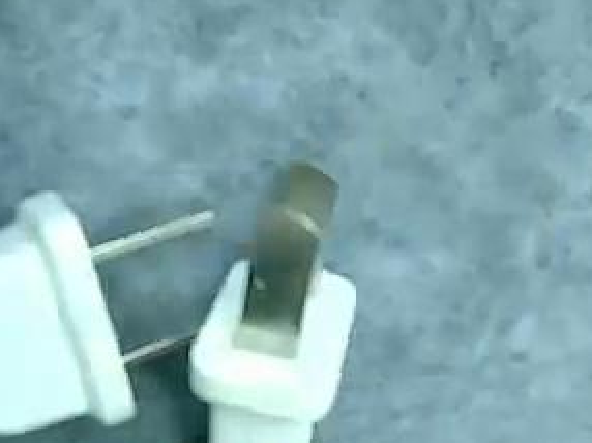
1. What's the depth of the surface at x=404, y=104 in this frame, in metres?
Looks like 0.101 m.
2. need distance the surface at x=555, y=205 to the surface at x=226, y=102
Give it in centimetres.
I'd say 3.8 cm.
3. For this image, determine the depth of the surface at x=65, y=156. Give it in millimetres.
It's about 102 mm away.
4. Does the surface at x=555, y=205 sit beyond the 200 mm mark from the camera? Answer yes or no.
No.
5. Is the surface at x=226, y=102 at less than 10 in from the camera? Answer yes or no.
Yes.
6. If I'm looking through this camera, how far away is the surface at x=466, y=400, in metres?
0.113 m, roughly.
